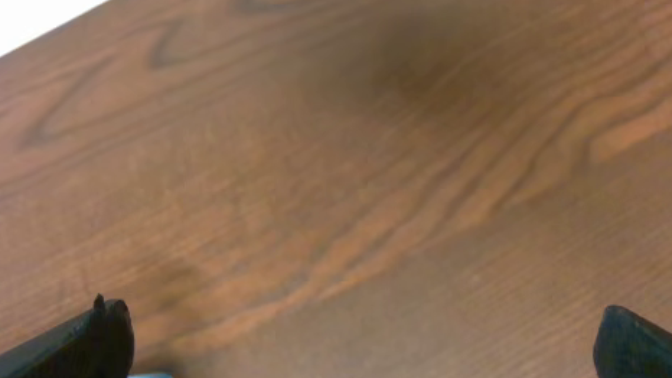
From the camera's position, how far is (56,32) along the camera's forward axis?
464mm

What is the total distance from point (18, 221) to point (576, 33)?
1.612 feet

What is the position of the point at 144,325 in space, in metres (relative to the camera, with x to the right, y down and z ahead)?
(-0.146, 0.104, 0.371)

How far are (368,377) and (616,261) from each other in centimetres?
18.5

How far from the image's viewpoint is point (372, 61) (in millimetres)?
382

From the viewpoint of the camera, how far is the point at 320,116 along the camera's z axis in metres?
0.38

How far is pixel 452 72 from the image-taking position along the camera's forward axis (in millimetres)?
364

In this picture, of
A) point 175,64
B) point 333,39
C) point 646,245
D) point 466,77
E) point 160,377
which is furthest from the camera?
point 175,64

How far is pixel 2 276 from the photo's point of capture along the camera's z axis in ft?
1.35

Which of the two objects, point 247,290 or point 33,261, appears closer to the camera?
point 247,290

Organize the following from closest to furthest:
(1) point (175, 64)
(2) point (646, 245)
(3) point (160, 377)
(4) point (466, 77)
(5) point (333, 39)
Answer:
(2) point (646, 245) < (3) point (160, 377) < (4) point (466, 77) < (5) point (333, 39) < (1) point (175, 64)

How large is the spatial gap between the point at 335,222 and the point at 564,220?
0.539 feet

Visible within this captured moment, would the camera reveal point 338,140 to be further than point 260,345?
Yes

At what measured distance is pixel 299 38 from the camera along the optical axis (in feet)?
1.32

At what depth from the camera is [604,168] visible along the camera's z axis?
32.1cm

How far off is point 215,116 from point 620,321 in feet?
1.20

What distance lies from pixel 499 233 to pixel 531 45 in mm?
152

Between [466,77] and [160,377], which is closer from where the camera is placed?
[160,377]

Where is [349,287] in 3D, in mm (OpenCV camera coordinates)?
(11, 71, 342)

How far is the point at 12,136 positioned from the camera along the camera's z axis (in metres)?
0.45

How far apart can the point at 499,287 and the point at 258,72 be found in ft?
0.85

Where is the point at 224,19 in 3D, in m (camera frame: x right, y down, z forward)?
(-0.101, -0.155, 0.426)

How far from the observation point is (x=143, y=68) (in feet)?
1.42
